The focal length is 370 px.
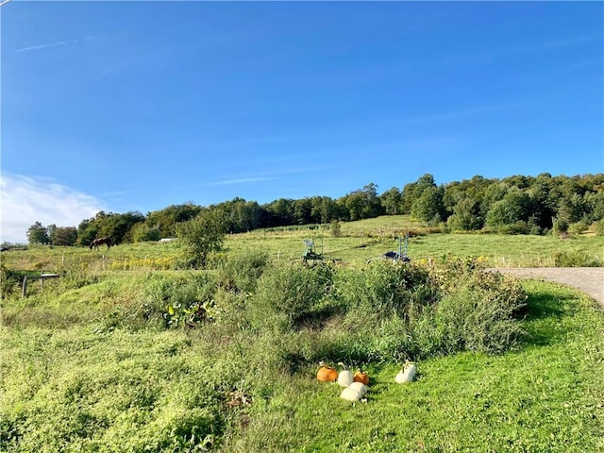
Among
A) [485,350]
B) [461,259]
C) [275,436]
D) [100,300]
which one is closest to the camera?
[275,436]

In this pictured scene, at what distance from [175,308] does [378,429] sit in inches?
243

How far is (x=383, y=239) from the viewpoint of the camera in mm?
38062

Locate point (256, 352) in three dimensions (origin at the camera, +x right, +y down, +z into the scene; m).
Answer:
(-0.73, 2.00, 5.91)

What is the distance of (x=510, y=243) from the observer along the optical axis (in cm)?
3181

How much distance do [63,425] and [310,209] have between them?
7416cm

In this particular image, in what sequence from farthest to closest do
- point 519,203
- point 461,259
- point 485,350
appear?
point 519,203, point 461,259, point 485,350

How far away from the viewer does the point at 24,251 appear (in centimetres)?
3625

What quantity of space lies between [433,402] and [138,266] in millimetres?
17211

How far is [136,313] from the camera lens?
8656mm

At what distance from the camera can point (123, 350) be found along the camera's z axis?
6438 mm

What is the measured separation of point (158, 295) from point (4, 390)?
462 cm

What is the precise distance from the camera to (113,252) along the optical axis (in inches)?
1242

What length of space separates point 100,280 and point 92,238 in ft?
151

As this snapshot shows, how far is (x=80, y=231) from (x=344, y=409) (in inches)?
2455

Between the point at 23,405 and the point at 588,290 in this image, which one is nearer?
the point at 23,405

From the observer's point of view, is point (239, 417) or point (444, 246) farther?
point (444, 246)

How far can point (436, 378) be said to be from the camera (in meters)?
5.12

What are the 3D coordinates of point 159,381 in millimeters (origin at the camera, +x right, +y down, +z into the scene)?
(-1975, 2145, 5152)

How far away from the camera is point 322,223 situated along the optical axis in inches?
2785

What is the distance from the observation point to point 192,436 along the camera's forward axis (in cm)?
397

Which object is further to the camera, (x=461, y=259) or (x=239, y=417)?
(x=461, y=259)

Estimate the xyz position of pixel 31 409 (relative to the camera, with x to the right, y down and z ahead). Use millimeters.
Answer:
(-3254, 2198, 4488)
